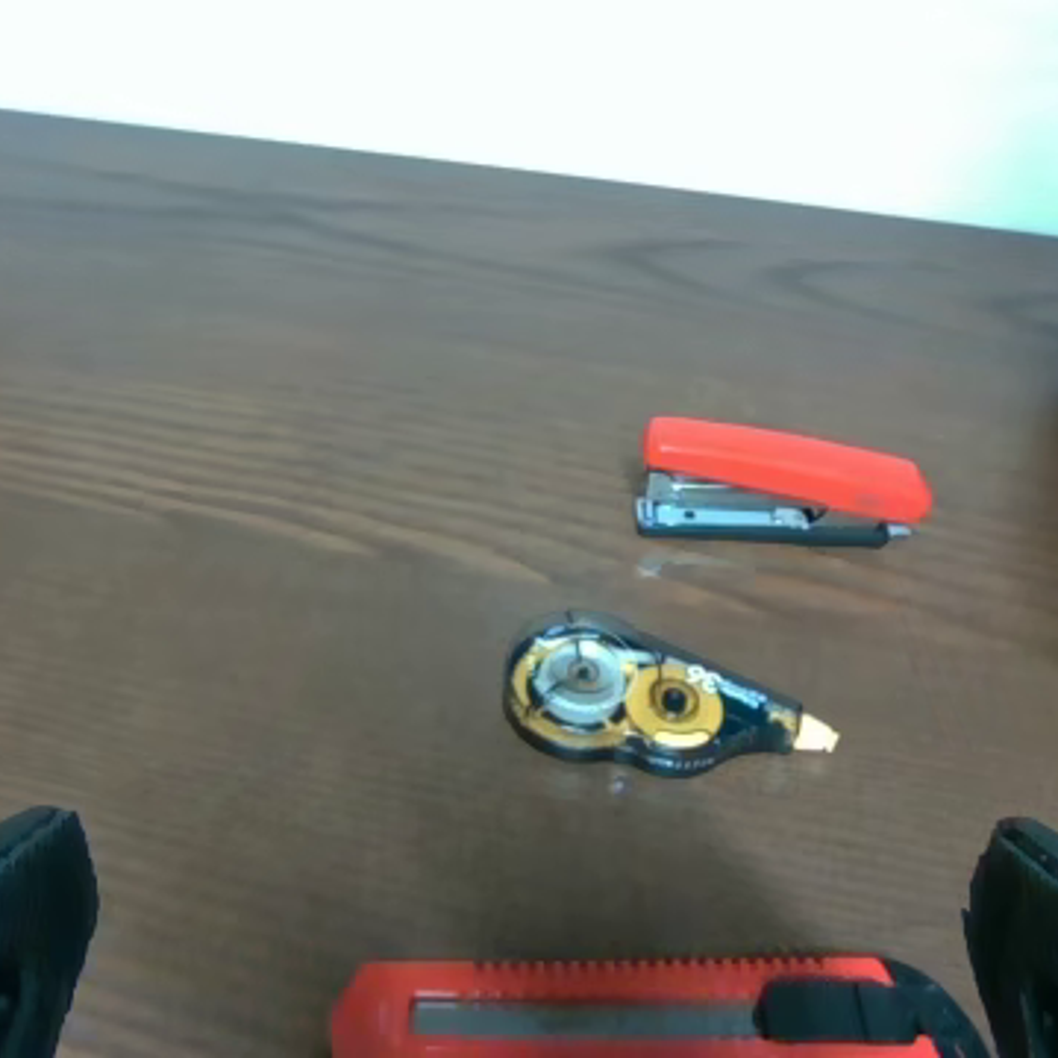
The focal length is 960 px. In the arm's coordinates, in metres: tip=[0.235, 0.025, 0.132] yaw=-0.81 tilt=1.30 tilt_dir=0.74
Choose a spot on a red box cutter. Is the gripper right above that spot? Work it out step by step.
Red box cutter: at (850, 1003)
Where the gripper would land: below the picture
Error right in the picture ≈ 0.082 m
Error up in the picture ≈ 0.042 m
Picture right, in the arm's axes = (cos(yaw), sin(yaw)) = (cos(-0.81), sin(-0.81)) = (0.689, -0.724)
Picture up, in the arm's axes = (-sin(yaw), cos(yaw)) = (0.724, 0.689)
Move = error right × picture right + error up × picture up = 0.082 × (0.689, -0.724) + 0.042 × (0.724, 0.689) = (0.087, -0.030) m
Target = tip + move = (0.235, 0.025) + (0.087, -0.030) = (0.322, -0.005) m
Distance to move = √(0.087² + (-0.030)²) = 0.092 m
Lined up (within 0.02 m)? 0.092 ≥ 0.02, so no
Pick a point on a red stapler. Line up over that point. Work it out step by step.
Red stapler: at (745, 483)
Where the gripper would land: below the picture
Error right in the picture ≈ 0.084 m
Error up in the picture ≈ 0.213 m
Picture right, in the arm's axes = (cos(yaw), sin(yaw)) = (cos(-0.81), sin(-0.81)) = (0.689, -0.724)
Picture up, in the arm's axes = (-sin(yaw), cos(yaw)) = (0.724, 0.689)
Move = error right × picture right + error up × picture up = 0.084 × (0.689, -0.724) + 0.213 × (0.724, 0.689) = (0.212, 0.086) m
Target = tip + move = (0.235, 0.025) + (0.212, 0.086) = (0.447, 0.111) m
Distance to move = √(0.212² + 0.086²) = 0.229 m
Lined up before moving (within 0.02 m)? 0.229 ≥ 0.02, so no
